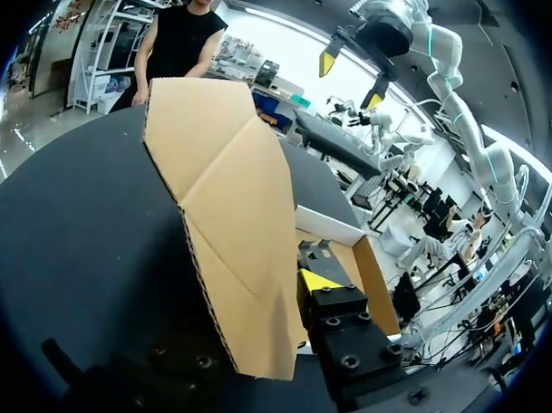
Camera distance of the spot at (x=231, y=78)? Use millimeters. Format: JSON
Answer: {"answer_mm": 3425}
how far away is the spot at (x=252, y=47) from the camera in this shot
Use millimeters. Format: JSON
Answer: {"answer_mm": 3376}
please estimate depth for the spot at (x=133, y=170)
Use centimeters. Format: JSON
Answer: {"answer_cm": 22.6}
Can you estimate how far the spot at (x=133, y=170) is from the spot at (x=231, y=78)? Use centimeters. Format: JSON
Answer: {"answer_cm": 428.2}
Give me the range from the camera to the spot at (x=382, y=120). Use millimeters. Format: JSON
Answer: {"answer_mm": 1196}
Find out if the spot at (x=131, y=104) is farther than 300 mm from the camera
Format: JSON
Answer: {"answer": true}
